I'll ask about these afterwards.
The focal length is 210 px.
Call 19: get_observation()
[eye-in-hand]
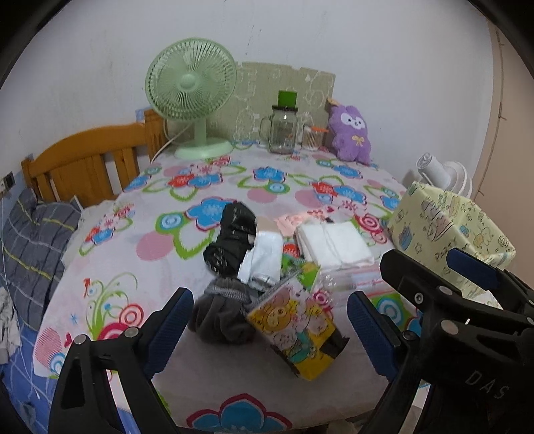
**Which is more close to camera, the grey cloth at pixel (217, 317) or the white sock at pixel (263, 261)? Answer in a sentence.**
Of the two, the grey cloth at pixel (217, 317) and the white sock at pixel (263, 261), the one nearest the camera is the grey cloth.

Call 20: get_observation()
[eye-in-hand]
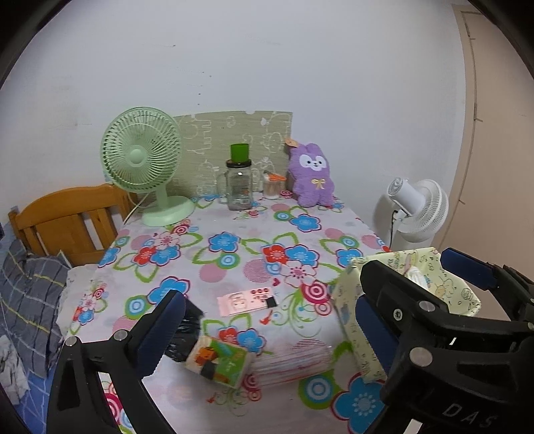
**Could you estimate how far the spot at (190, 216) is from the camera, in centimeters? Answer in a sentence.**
From the lens, the spot at (190, 216) is about 55.6cm away.

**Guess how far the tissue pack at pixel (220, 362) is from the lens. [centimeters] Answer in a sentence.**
In camera coordinates, the tissue pack at pixel (220, 362) has a depth of 21.1cm.

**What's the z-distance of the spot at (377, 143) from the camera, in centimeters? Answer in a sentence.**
Seen from the camera, the spot at (377, 143) lies at a depth of 69.5cm.

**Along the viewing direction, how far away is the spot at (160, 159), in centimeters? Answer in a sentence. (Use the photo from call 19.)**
Relative to the camera, the spot at (160, 159) sits at a depth of 49.5cm.

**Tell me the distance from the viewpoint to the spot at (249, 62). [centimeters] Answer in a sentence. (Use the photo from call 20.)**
The image puts the spot at (249, 62) at a depth of 47.0cm.

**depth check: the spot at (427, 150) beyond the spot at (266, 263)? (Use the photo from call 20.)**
yes

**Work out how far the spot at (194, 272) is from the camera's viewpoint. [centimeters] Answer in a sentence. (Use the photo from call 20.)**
The spot at (194, 272) appears at a camera distance of 37.1cm.

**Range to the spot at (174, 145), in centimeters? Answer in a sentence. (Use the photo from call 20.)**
From where the picture was taken, the spot at (174, 145) is about 39.8cm away.

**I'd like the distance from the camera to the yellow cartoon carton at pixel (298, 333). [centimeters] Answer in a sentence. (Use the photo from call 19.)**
The distance from the camera to the yellow cartoon carton at pixel (298, 333) is 13.4cm.

